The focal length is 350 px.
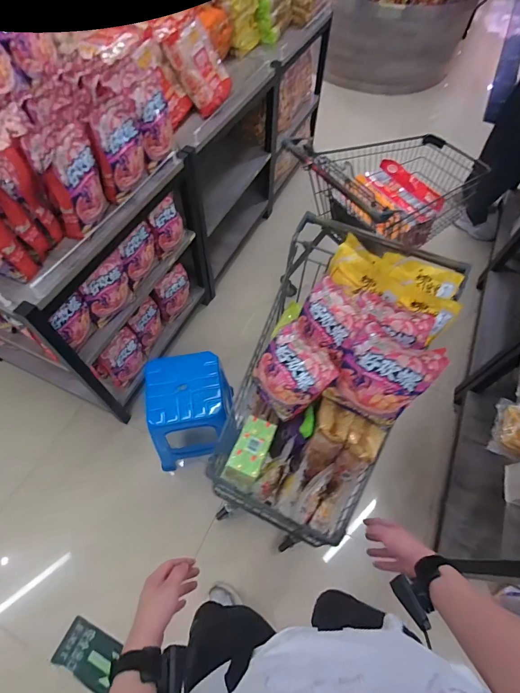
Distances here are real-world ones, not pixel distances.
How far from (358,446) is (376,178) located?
1.408m

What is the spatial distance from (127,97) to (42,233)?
0.474 meters

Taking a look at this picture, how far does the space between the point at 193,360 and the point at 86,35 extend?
50.60 inches

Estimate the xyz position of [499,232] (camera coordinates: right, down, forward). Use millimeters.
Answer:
(1601, -762, 2351)

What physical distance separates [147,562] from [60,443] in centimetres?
79.2

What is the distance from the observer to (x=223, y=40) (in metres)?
1.618

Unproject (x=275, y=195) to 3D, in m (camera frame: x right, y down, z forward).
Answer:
(0.110, -1.069, 2.492)

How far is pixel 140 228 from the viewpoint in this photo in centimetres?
128.5

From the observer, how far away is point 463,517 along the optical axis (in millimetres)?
1327

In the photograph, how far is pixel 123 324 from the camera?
1439 mm

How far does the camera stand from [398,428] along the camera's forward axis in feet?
5.465

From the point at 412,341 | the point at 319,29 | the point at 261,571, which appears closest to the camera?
the point at 412,341

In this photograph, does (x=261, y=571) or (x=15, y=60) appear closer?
(x=15, y=60)

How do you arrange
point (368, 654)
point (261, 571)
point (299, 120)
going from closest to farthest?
point (368, 654) → point (261, 571) → point (299, 120)

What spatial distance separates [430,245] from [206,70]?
184.0 cm

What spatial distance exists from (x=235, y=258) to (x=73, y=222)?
4.676 feet

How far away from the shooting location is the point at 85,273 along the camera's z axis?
42.17 inches

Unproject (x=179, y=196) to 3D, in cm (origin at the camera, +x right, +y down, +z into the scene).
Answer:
(-33.4, -62.2, 145.4)

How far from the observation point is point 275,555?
4.978ft

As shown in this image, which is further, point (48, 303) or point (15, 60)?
point (15, 60)

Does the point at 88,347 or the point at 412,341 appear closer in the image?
the point at 412,341

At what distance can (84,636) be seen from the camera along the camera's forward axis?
129.9 centimetres

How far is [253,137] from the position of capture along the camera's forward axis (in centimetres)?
201.2
